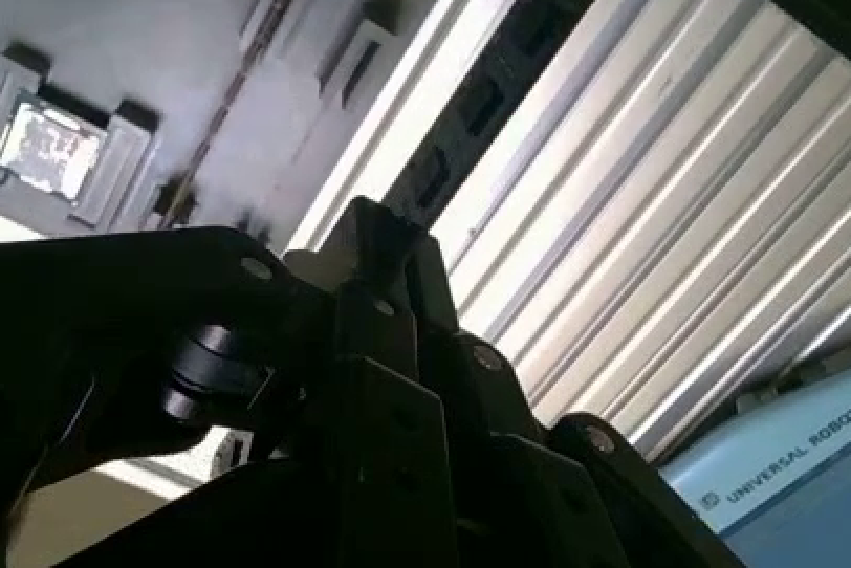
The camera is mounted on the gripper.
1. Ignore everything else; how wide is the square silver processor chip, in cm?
3.6
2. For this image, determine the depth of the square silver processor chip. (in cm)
33.1
